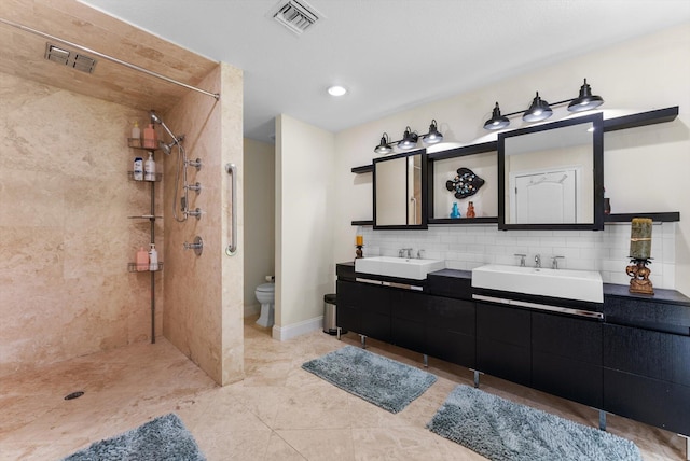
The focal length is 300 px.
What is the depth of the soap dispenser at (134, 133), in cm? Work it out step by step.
Endpoints: (135, 120), (135, 147)
True span ≈ 26.4 cm
Span in pixels = 147 - 120 = 27 px
Depth = focal length · true span / span in pixels = 300 · 26.4 / 27 = 293.3 cm
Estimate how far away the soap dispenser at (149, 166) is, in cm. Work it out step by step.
Endpoints: (149, 151), (150, 181)
True span ≈ 29.7 cm
Span in pixels = √((150 - 149)² + (181 - 151)²) = 30 px
Depth = focal length · true span / span in pixels = 300 · 29.7 / 30 = 297.0 cm
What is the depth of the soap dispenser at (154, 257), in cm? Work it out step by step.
Endpoints: (153, 243), (154, 270)
True span ≈ 27.0 cm
Span in pixels = √((154 - 153)² + (270 - 243)²) = 27 px
Depth = focal length · true span / span in pixels = 300 · 27.0 / 27 = 300.0 cm
